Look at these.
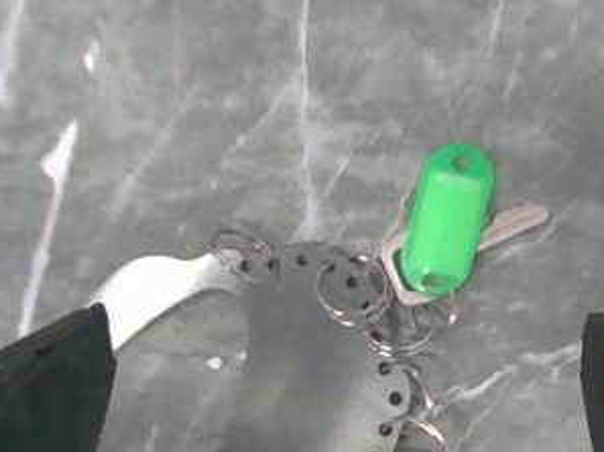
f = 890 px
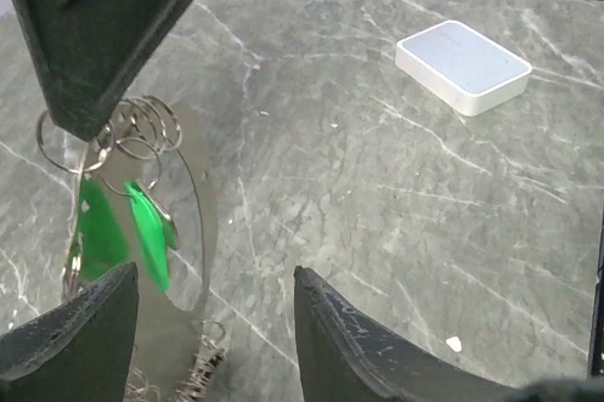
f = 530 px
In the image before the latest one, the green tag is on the right.
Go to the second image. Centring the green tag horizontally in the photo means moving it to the right.
